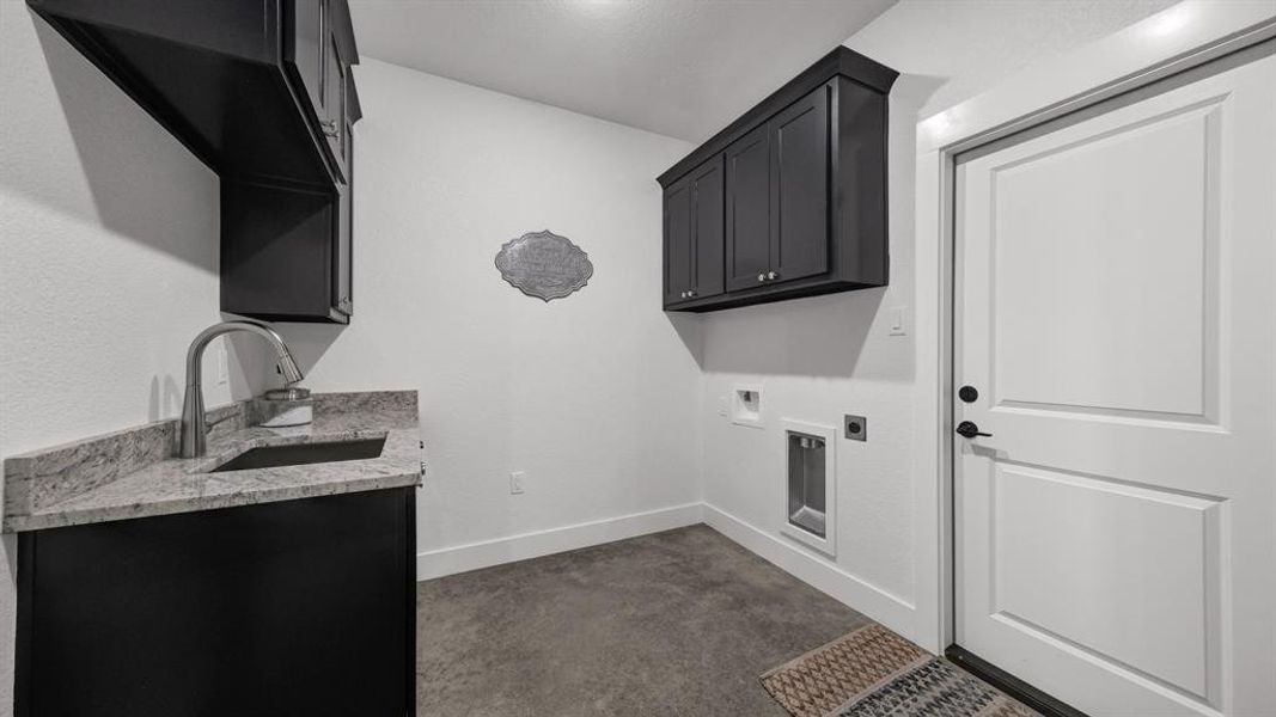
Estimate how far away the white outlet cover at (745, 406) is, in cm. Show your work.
Edges: (748, 384), (748, 426)
Actual size ≈ 26.4 cm
Size in pixels = 426 - 384 = 42 px
Focal length ≈ 450 px
Distance = focal length * actual size / size in pixels = 450 * 26.4 / 42 = 282.9 cm
